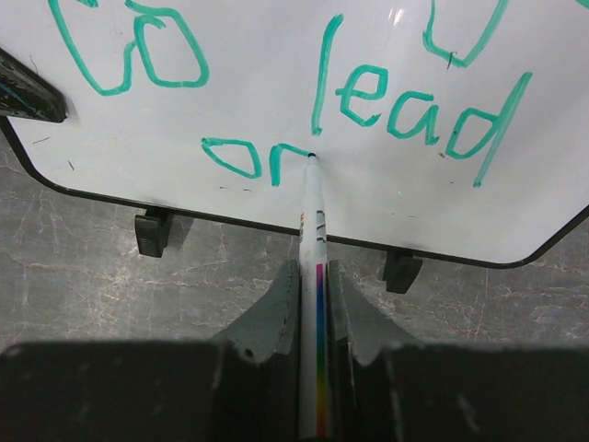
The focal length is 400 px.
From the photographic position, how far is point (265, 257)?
0.856 feet

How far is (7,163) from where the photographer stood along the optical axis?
254mm

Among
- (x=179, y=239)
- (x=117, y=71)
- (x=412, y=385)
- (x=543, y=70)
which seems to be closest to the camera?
(x=412, y=385)

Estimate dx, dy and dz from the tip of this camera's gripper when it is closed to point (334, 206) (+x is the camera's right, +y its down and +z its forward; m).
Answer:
(0.013, -0.025, 0.064)

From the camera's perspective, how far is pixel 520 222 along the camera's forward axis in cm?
20.3

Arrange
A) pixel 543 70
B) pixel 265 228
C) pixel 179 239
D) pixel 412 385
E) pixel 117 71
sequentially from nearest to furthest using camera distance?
1. pixel 412 385
2. pixel 543 70
3. pixel 117 71
4. pixel 265 228
5. pixel 179 239

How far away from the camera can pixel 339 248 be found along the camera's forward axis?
0.854 feet

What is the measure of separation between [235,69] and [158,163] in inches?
2.82

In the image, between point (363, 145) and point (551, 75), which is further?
point (363, 145)

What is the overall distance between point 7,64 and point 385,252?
21.7cm

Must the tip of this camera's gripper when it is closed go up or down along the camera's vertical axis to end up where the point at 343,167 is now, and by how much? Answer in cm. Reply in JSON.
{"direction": "up", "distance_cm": 4.4}

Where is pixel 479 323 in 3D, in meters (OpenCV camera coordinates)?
(0.129, 0.072, 0.268)

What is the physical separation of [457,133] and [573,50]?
0.162 ft

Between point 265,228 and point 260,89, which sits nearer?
point 260,89

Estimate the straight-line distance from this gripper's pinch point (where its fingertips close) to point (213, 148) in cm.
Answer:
8.3

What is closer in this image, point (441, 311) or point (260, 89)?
point (260, 89)

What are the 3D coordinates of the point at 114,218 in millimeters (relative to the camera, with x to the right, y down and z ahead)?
(-113, -1, 257)

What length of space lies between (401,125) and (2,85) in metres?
0.165

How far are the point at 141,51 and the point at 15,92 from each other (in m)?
0.058

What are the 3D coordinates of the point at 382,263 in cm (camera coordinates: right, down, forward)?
(5.9, 2.9, 26.3)

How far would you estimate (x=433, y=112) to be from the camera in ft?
0.525

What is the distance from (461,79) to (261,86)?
7.8 cm

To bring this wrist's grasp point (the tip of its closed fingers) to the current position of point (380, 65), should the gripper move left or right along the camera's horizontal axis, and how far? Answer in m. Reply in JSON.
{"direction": "right", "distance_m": 0.024}

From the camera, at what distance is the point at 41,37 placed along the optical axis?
0.160 meters

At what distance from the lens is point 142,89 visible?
0.173 metres

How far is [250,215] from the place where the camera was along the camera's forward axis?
0.229 meters

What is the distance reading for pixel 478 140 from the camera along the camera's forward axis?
167 millimetres
